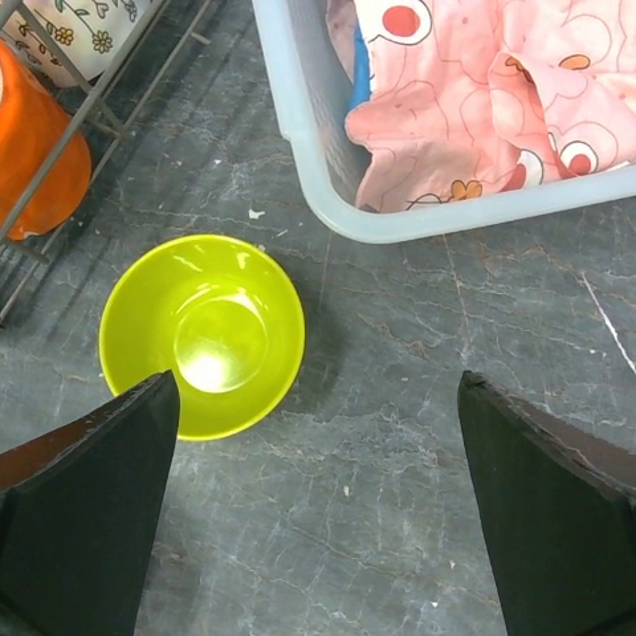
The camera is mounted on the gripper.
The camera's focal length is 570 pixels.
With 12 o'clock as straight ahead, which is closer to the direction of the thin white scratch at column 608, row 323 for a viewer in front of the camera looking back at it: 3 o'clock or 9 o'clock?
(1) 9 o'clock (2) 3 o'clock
(1)
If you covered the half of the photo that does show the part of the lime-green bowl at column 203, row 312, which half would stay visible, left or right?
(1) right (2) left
(1)
